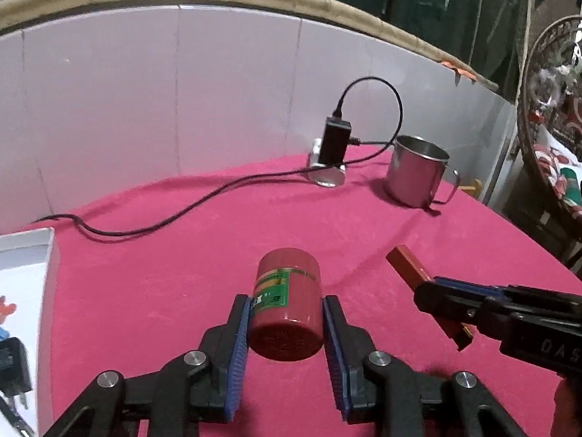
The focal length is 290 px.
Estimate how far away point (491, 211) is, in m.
0.445
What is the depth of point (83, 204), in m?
0.322
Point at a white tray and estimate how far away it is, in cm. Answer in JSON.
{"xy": [47, 266], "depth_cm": 19.9}
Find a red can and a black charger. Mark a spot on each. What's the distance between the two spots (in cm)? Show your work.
Red can: at (286, 309), depth ≈ 9.8 cm
Black charger: at (335, 143), depth ≈ 40.3 cm
Difference across the image ≈ 17.4 cm
Depth difference = 40.3 − 9.8 = 30.5 cm
Distance = √(difference across the image² + depth difference²) = √(17.4² + 30.5²) = 35.1 cm
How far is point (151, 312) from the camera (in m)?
0.224
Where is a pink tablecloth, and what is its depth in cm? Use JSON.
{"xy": [194, 257], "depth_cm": 28.4}
